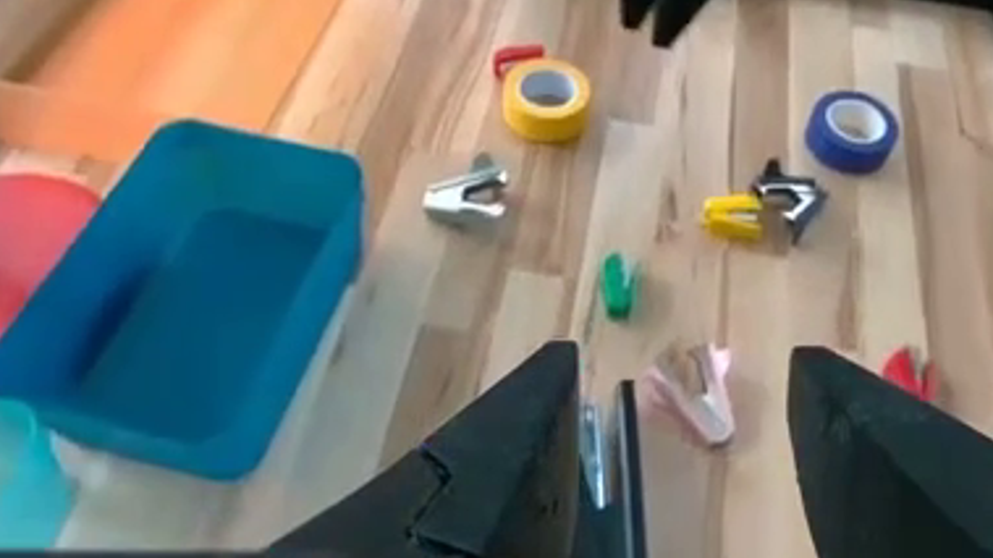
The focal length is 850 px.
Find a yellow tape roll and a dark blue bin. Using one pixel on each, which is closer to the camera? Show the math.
Yellow tape roll: pixel (543, 95), depth ≈ 62.0 cm
Dark blue bin: pixel (161, 344), depth ≈ 48.2 cm
Depths: 48.2 < 62.0
Answer: dark blue bin
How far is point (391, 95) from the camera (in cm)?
61.9
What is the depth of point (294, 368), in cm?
45.8
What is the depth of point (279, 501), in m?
0.438
